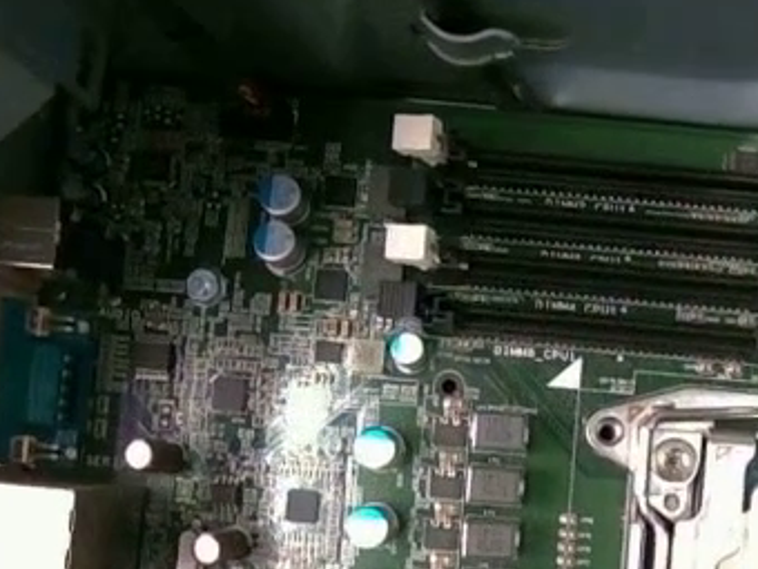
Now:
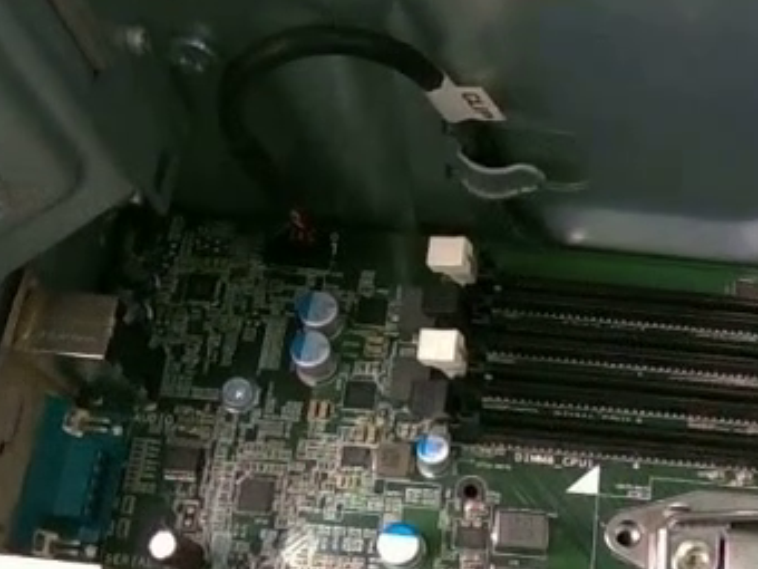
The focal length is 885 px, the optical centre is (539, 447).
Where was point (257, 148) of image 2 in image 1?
[192, 22]
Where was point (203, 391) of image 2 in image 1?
[168, 283]
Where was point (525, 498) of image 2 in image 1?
[504, 394]
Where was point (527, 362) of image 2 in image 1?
[506, 248]
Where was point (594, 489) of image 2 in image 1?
[575, 384]
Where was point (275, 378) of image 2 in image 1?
[241, 267]
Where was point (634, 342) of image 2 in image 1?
[621, 224]
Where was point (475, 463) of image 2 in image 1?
[453, 357]
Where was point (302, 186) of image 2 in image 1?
[251, 52]
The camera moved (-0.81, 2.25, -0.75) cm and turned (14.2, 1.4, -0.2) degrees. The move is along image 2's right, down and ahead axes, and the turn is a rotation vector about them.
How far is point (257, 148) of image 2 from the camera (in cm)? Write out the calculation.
Match in image 1: (192, 22)
Lens distortion: small
Without the rotation = (192, 22) rotated by (-14.2, -1.4, 0.2) degrees = (197, 264)
Disparity in y = 264 - 148 = 116 px
Pixels from centre = 264 - 447 = -183 px
Depth = (focal length · move down - pixels from centre · move ahead) / disparity = (885 · 2.25 - (-183) · (-0.75)) / 116 = (1991.25 - 137.25) / 116 = 1854 / 116 = 16.0 cm
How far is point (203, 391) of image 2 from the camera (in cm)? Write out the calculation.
Match in image 1: (168, 283)
Lens distortion: small
Without the rotation = (168, 283) rotated by (-14.2, -1.4, 0.2) degrees = (148, 502)
Disparity in y = 502 - 391 = 111 px
Pixels from centre = 502 - 447 = 55 px
Depth = (focal length · move down - pixels from centre · move ahead) / disparity = (885 · 2.25 - 55 · (-0.75)) / 111 = (1991.25 - (-41.25)) / 111 = 2032.5 / 111 = 18.3 cm
